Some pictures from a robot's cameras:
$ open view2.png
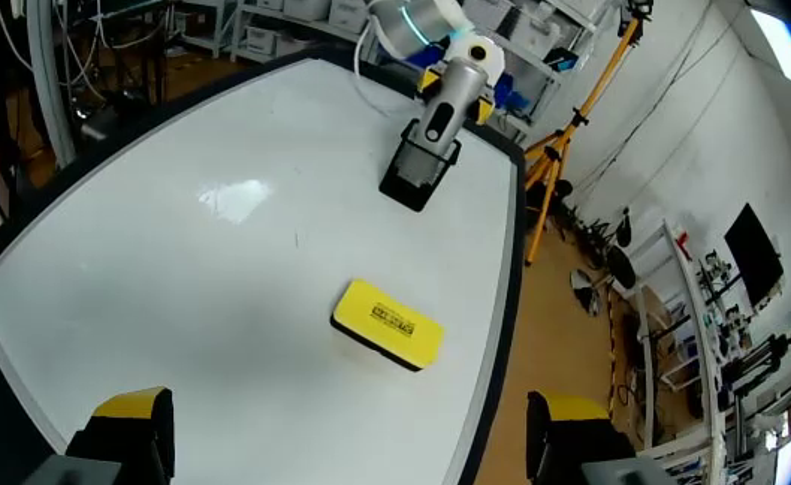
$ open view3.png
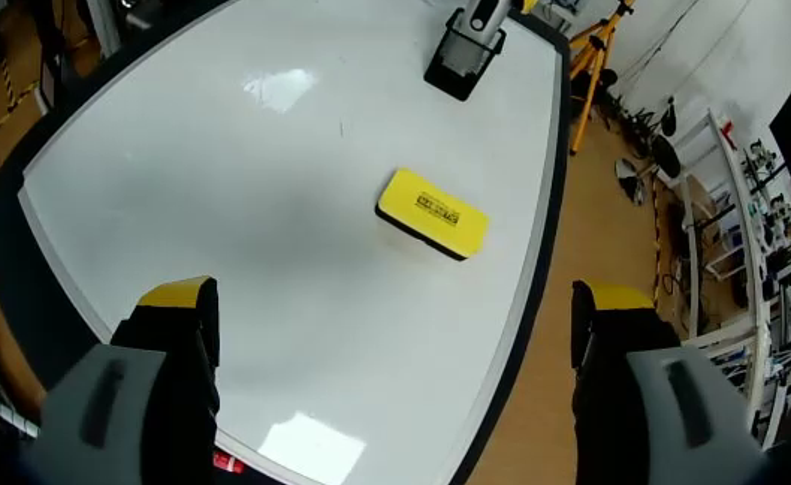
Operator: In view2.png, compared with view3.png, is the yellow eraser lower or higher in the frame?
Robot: lower
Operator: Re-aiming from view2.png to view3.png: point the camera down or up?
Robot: down
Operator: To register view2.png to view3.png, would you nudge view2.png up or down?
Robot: up
